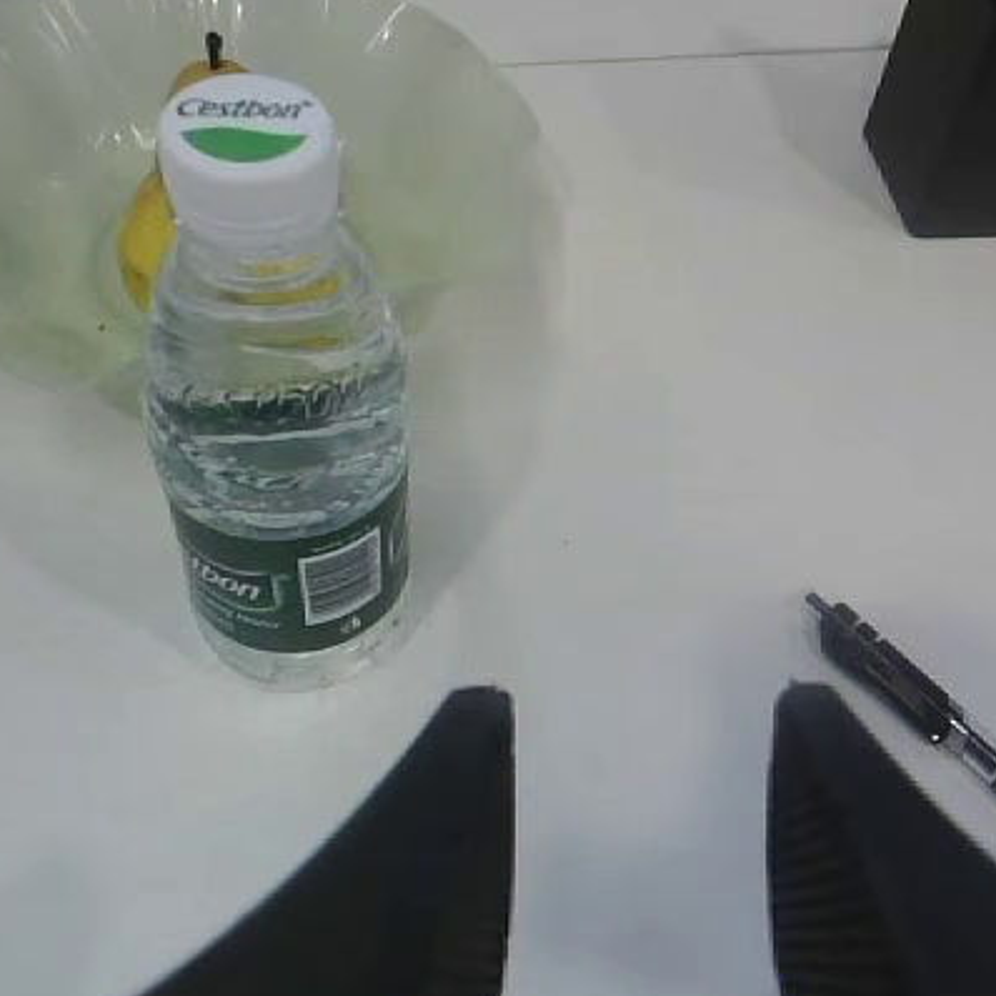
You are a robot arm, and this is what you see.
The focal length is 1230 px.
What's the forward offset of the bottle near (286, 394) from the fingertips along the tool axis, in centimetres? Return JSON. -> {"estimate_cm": 14.3}
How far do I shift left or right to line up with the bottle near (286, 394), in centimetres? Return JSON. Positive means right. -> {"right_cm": -7.3}
